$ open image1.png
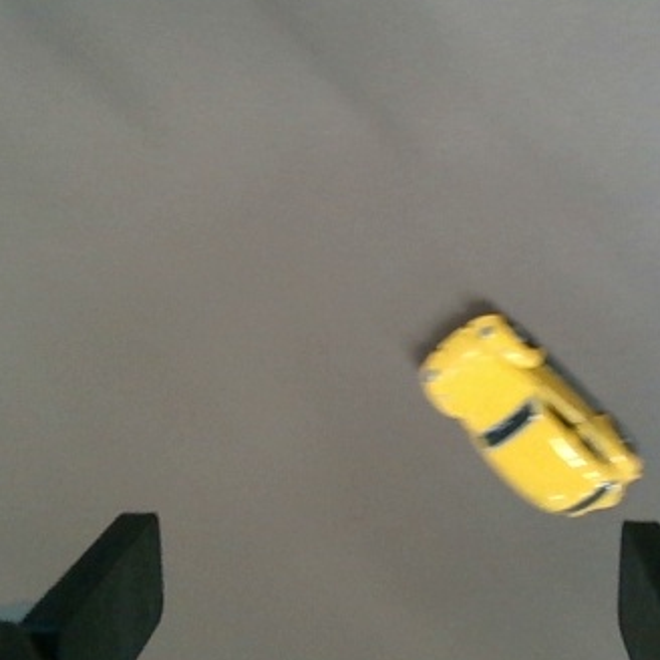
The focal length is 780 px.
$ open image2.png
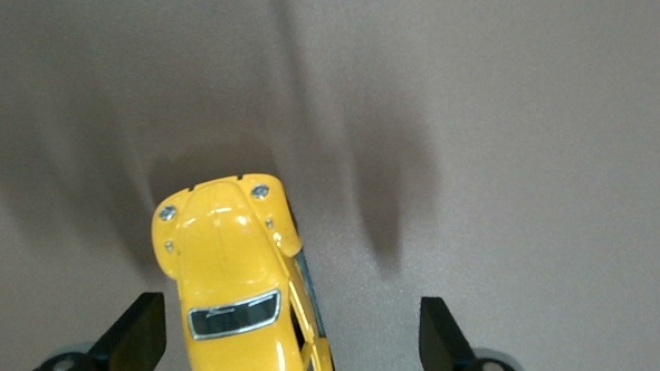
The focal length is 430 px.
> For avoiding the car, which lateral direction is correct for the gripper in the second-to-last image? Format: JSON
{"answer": "left"}
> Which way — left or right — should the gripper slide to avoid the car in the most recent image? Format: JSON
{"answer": "right"}
